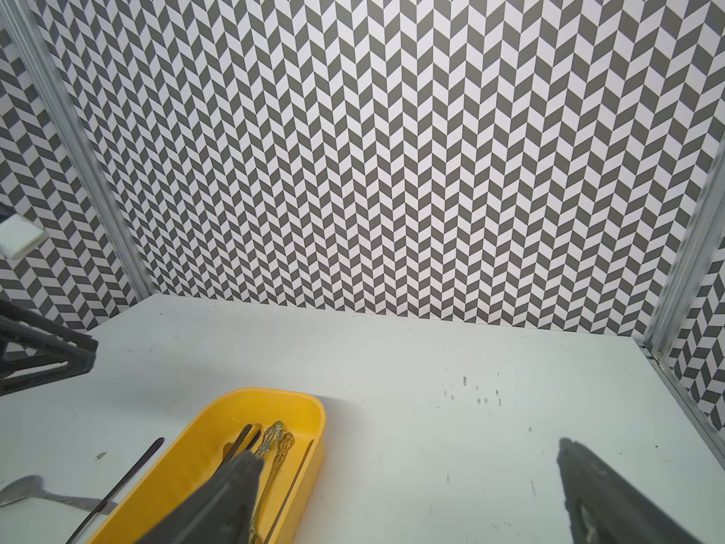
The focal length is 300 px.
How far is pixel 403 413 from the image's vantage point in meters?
0.432

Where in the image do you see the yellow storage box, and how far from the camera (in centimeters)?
(211,437), 40.5 centimeters

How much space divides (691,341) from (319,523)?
2.099 feet

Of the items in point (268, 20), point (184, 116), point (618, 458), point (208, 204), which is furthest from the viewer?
point (208, 204)

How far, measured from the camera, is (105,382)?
20.82 inches

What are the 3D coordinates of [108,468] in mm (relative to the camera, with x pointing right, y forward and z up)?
(-312, 395, -227)

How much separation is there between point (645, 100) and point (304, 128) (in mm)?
527

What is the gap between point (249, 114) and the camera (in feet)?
1.927

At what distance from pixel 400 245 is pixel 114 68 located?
2.029ft

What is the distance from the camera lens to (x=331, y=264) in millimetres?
669

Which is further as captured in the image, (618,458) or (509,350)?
(509,350)

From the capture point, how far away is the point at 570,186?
478 mm

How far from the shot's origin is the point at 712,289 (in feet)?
1.422

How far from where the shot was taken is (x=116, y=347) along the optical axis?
2.020 feet

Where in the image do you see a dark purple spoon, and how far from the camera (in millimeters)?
(120,484), 377 millimeters

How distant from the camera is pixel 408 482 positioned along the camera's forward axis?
1.140 ft

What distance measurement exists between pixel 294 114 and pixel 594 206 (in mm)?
533

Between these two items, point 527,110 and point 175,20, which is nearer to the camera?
point 527,110

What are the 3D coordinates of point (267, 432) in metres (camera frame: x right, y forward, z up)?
(-0.125, 0.412, -0.202)
